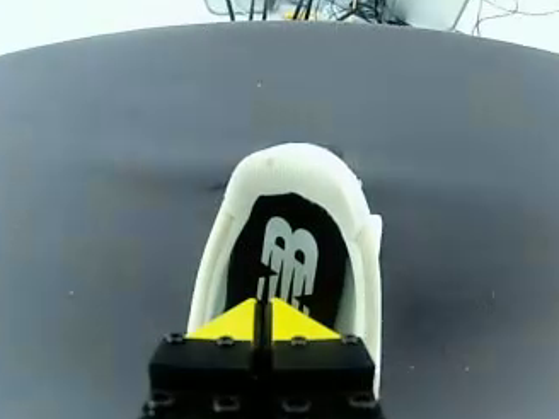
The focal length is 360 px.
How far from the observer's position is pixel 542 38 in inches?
39.61

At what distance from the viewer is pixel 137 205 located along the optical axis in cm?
23.6

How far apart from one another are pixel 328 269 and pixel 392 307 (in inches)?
3.62

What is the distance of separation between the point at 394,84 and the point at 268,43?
9.9 cm

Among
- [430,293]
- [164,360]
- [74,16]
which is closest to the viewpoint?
[164,360]

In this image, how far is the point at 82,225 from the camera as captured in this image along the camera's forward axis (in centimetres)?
23.7

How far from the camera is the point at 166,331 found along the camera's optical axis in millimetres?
219

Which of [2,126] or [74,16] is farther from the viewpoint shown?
[74,16]

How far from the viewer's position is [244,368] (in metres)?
0.075

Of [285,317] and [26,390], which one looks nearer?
[285,317]

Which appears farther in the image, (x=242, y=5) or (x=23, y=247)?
(x=242, y=5)

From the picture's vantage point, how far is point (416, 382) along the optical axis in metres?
0.200

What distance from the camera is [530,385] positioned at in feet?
0.620

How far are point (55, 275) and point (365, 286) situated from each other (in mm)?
229

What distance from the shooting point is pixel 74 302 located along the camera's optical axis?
22.8 centimetres

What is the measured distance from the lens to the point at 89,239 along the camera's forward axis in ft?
0.771

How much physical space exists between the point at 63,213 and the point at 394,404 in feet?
0.888

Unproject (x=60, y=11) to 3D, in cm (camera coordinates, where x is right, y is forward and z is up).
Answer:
(-100.2, 123.8, 89.5)

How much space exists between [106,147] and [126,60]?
3.07 inches

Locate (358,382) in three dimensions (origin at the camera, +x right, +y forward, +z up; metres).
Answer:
(0.019, 0.076, -0.041)

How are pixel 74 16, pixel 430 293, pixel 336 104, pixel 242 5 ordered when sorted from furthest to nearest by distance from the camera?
1. pixel 74 16
2. pixel 242 5
3. pixel 336 104
4. pixel 430 293

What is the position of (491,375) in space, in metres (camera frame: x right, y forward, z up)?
(0.145, 0.195, -0.116)

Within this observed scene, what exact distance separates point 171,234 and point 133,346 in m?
0.084
